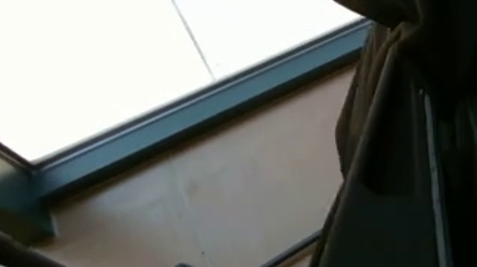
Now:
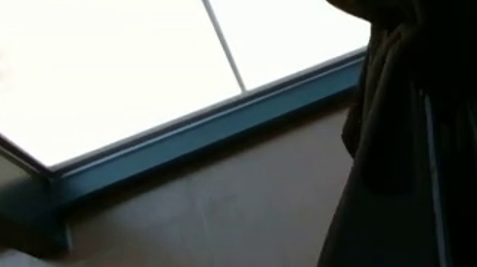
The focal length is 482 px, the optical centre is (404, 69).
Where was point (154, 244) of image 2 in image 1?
[138, 225]
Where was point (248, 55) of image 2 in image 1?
[216, 44]
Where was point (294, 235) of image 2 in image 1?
[272, 206]
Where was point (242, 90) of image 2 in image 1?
[213, 77]
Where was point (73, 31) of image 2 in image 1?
[44, 23]
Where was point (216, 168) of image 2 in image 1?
[193, 151]
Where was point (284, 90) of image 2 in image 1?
[254, 74]
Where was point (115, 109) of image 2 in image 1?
[91, 100]
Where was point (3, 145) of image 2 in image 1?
out of view
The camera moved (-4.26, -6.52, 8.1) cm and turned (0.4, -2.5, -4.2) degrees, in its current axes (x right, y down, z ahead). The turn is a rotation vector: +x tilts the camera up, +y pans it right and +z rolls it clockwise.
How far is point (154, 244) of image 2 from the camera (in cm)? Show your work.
In image 1: (138, 225)
Lens distortion: small
Without the rotation = (138, 225) rotated by (-0.4, 2.5, 4.2) degrees = (154, 206)
Shift in y = 206 - 244 = -38 px
Pixels from centre = 206 - 69 = 137 px
Depth = (focal length × move down - pixels from centre × move ahead) / shift = (482 × (-6.52) - 137 × 8.1) / (-38) = (-3142.64 - 1109.7) / (-38) = -4252.34 / (-38) = 111.9 cm
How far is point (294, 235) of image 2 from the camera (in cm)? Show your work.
In image 1: (272, 206)
Lens distortion: small
Without the rotation = (272, 206) rotated by (-0.4, 2.5, 4.2) degrees = (284, 199)
Shift in y = 199 - 235 = -36 px
Pixels from centre = 199 - 69 = 130 px
Depth = (focal length × move down - pixels from centre × move ahead) / shift = (482 × (-6.52) - 130 × 8.1) / (-36) = (-3142.64 - 1053) / (-36) = -4195.64 / (-36) = 116.5 cm
